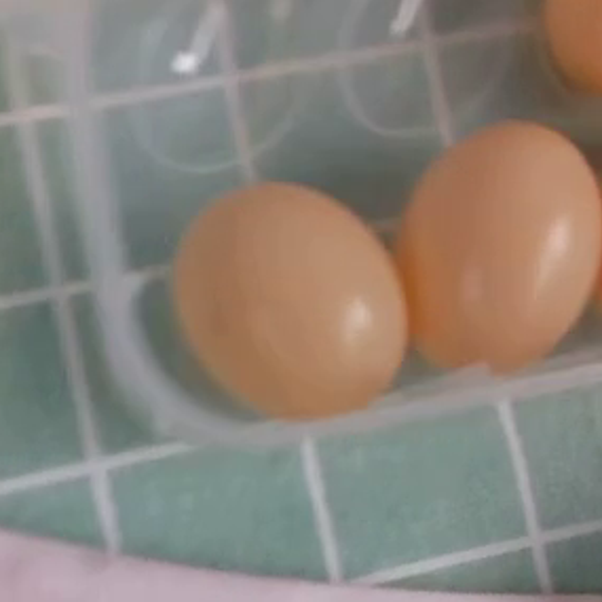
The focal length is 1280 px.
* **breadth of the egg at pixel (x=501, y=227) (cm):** 4
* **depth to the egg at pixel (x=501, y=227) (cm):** 26
